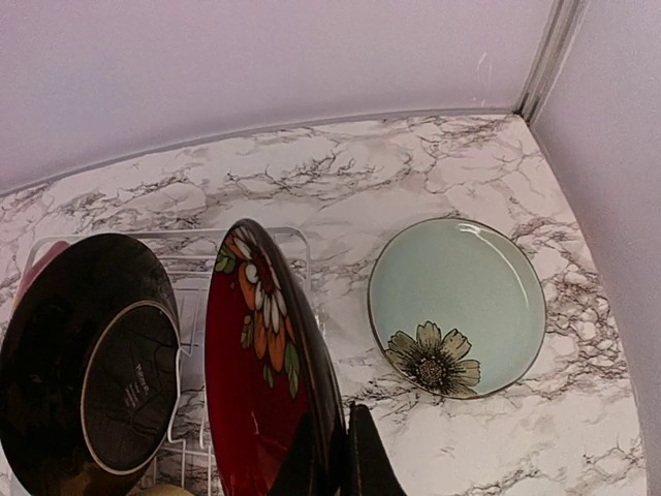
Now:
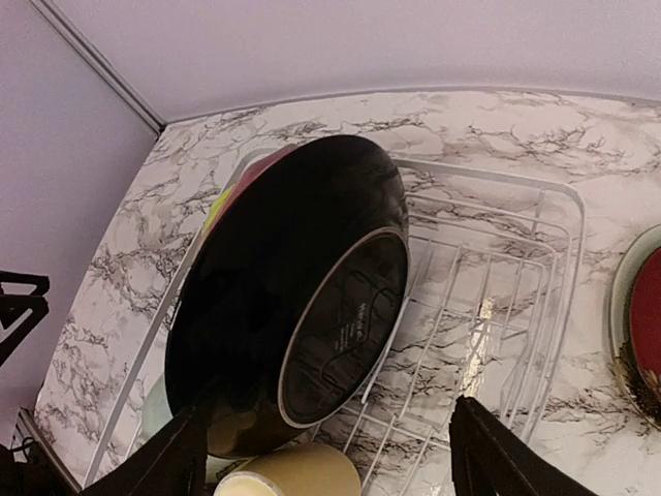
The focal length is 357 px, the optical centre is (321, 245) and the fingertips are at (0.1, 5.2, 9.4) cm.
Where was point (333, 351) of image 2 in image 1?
[130, 408]
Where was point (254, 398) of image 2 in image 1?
[80, 461]
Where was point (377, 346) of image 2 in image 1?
[167, 394]
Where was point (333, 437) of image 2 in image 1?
[172, 477]
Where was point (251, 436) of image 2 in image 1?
[96, 491]
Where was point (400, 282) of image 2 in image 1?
[172, 338]
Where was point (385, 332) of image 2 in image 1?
[172, 381]
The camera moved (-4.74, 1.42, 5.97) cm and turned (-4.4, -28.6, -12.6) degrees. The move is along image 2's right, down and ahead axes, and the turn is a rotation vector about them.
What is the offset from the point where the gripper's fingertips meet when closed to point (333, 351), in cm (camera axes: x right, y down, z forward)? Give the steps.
Same point in image 1: (130, 408)
Lens distortion: too large to triangulate
Depth ≈ 19.8 cm
Right of the camera ≈ 0.7 cm
Down from the camera ≈ 6.1 cm
From the fingertips = (right, down, depth) - fingertips = (0.7, 6.1, 19.8) - (0.1, 5.2, 9.4) = (0.6, 0.9, 10.4) cm
Is that point where the fingertips would close? no
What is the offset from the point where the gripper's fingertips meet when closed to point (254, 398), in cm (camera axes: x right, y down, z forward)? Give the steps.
Same point in image 1: (80, 461)
Lens distortion: too large to triangulate
Depth ≈ 15.4 cm
Right of the camera ≈ -3.1 cm
Down from the camera ≈ 7.1 cm
From the fingertips = (right, down, depth) - fingertips = (-3.1, 7.1, 15.4) - (0.1, 5.2, 9.4) = (-3.2, 1.9, 6.0) cm
Is that point where the fingertips would close? no
